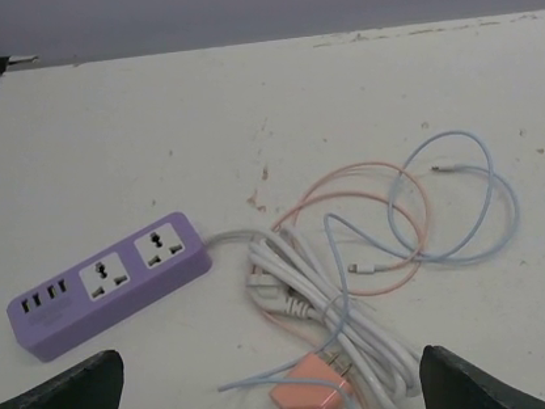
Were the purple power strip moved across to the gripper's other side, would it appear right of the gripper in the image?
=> yes
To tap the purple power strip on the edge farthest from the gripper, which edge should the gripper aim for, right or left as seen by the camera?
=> left
